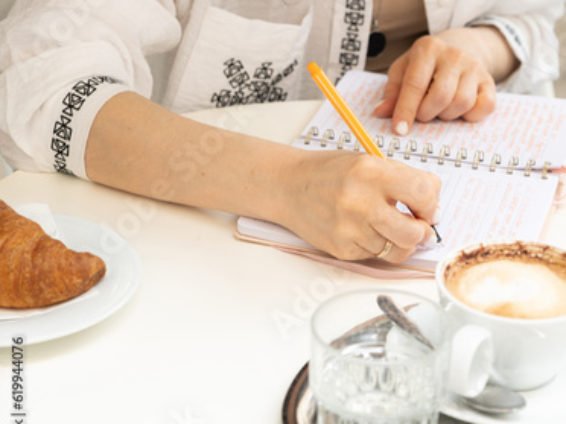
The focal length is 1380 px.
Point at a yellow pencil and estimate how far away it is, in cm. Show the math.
Pixel: (349, 116)
Opposite edges: (309, 64), (440, 242)
Apparent span = √((440 - 309)² + (242 - 64)²) = 221 px
Physical span ≈ 14.5 cm
Depth = focal length × physical span / apparent span = 1380 × 14.5 / 221 = 90.5 cm
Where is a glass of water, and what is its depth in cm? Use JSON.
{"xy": [378, 379], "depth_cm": 67.9}
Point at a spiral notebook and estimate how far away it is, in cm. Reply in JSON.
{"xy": [464, 160], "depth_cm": 97.3}
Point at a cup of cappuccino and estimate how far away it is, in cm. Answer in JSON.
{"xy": [519, 306], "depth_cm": 71.9}
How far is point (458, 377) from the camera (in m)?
0.687
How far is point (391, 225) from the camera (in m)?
0.844
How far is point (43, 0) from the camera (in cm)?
100.1
